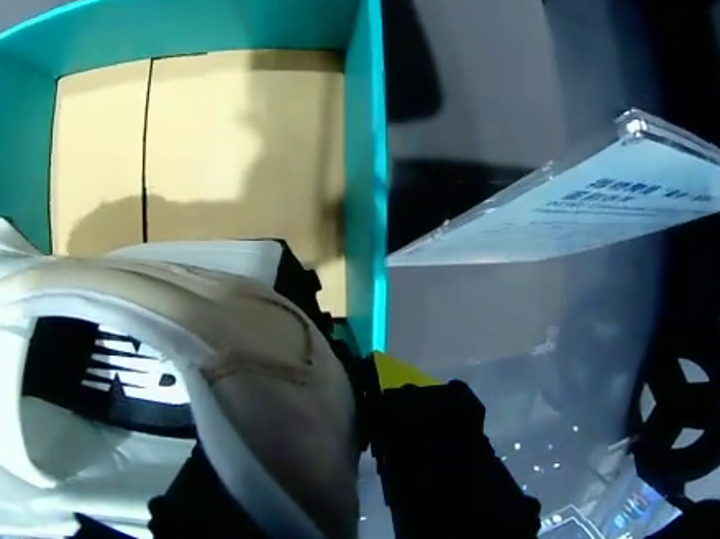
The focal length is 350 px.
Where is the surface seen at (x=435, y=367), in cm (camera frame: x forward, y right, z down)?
(40.2, 9.0, 12.0)

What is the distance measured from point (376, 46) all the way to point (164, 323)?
0.202m

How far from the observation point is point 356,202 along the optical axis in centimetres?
27.4

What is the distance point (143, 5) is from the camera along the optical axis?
17.0cm

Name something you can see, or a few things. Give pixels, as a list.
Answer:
- white shoe [109, 374]

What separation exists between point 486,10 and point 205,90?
34.9 centimetres

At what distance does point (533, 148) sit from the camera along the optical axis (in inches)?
14.43

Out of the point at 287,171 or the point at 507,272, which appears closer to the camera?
the point at 287,171

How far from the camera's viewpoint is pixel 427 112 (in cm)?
33.9

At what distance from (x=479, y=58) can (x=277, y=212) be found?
11.47 inches

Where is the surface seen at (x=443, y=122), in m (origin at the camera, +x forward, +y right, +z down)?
(0.344, 0.091, -0.158)

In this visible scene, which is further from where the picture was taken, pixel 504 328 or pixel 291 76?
pixel 504 328

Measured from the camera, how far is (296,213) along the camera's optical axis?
33.8 centimetres

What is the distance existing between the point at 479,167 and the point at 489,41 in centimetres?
16.2

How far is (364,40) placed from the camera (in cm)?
20.7

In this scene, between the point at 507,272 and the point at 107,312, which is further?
the point at 507,272

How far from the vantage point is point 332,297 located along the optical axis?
0.362 meters

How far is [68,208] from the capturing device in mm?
291
